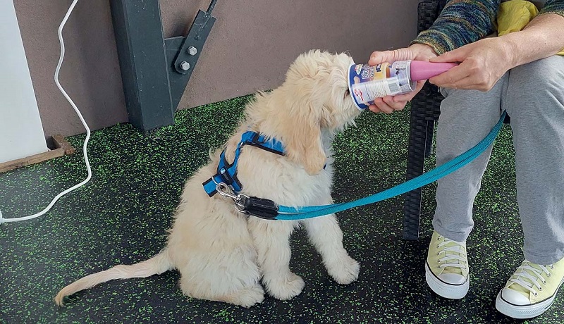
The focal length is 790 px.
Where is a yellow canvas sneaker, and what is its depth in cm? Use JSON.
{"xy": [447, 268], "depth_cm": 181.5}
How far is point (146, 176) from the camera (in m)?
2.34
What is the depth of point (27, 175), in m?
2.36
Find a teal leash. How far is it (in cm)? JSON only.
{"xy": [397, 189], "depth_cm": 165.3}
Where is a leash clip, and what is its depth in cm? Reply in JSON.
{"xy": [250, 203], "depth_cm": 166.1}
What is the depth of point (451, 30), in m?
1.73
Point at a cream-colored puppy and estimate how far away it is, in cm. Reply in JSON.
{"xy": [262, 173], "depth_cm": 167.1}
